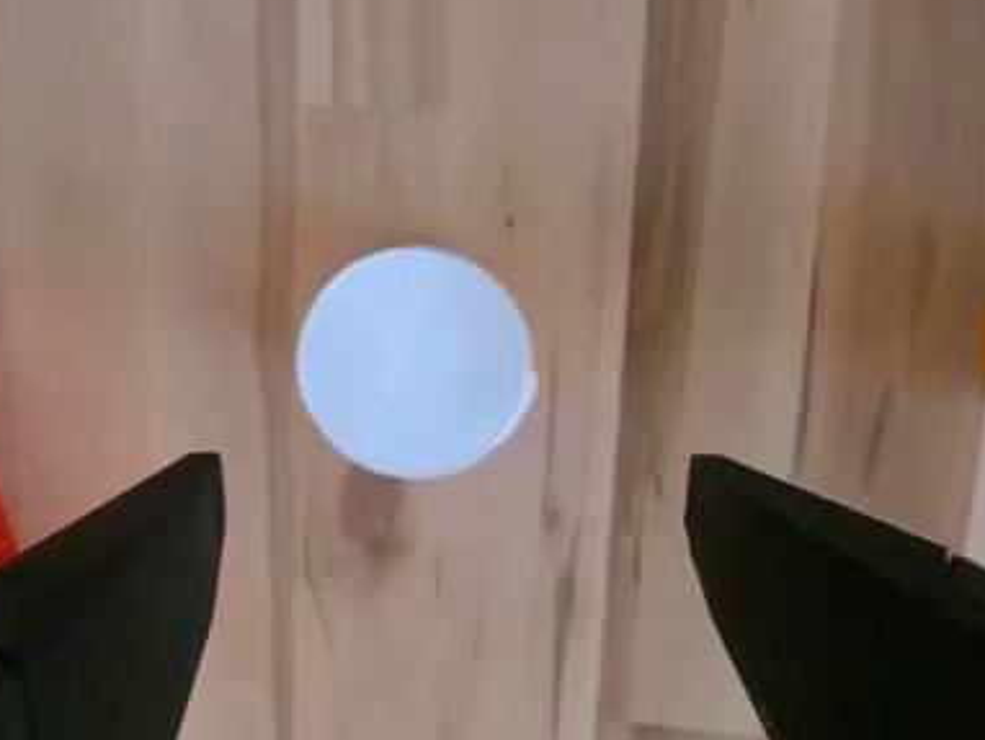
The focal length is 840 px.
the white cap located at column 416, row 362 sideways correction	0.5 cm left.
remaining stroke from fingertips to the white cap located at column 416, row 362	5.3 cm.
